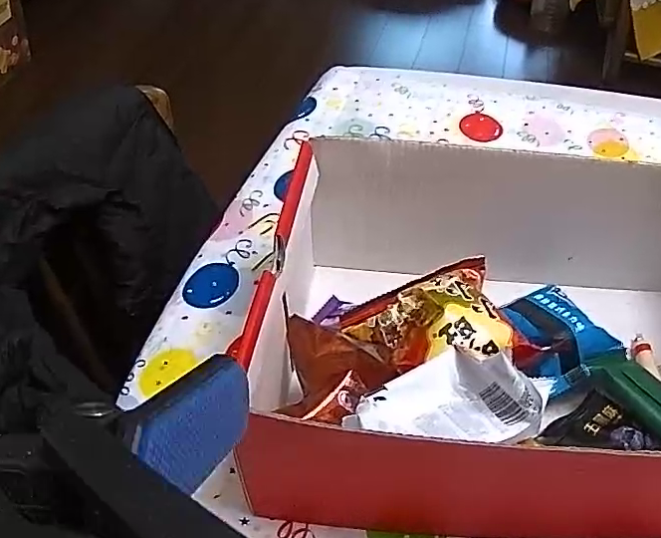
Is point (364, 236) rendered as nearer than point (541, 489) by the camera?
No

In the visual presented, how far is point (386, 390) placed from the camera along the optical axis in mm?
382

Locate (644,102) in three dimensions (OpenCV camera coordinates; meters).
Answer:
(0.321, -0.171, 0.707)

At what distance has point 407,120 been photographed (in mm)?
684

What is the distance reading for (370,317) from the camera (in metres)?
0.443

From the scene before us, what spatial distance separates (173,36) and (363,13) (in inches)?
26.99

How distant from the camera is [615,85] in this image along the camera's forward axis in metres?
2.127

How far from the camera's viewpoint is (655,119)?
687mm

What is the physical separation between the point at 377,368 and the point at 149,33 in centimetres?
231.2

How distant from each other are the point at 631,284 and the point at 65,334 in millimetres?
510

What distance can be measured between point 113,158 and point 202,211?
0.120 m

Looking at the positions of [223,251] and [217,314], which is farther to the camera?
[223,251]

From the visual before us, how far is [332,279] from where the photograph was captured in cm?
53.1

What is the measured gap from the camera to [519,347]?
41.6 cm

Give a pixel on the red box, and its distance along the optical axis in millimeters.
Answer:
[490,482], 331 millimeters

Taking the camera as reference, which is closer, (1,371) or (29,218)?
(1,371)

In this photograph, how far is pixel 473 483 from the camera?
0.334 m

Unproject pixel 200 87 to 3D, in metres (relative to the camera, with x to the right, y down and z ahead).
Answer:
(-0.403, -0.534, 2.189)
